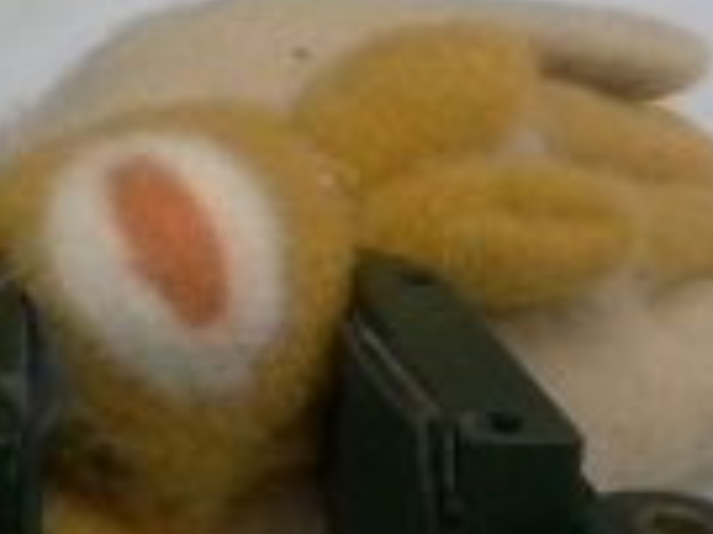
Operator: So how far away from us is the spot at (356, 293) in this picture?
Robot: Around 10.1 cm
Operator: Can you estimate how far the spot at (271, 526) is from the spot at (398, 383)?
Robot: Around 2.6 cm
Operator: From the camera, how far is the spot at (92, 504)?
Robot: Around 9.6 cm
Operator: What depth would a depth sensor at the camera report for the spot at (382, 351)?
Robot: Around 9.2 cm
Operator: distance from camera to the spot at (271, 526)?
Robot: Around 10.6 cm
Operator: Let me know the depth of the spot at (456, 362).
Robot: Around 8.7 cm
